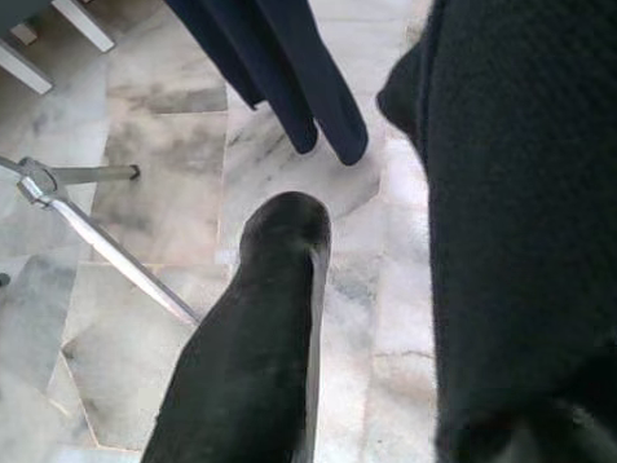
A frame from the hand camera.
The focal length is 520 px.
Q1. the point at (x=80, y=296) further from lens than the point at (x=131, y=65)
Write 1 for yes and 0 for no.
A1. 0

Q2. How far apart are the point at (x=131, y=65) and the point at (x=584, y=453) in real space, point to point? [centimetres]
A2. 125.2 cm

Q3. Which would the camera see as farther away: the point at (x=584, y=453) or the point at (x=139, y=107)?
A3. The point at (x=139, y=107)

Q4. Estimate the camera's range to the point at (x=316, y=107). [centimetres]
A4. 68.9 cm

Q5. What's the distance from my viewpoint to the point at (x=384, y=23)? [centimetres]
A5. 95.2 cm

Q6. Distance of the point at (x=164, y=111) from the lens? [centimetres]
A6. 106.7 cm

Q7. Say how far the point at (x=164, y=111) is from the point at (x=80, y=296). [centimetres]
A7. 39.5 cm

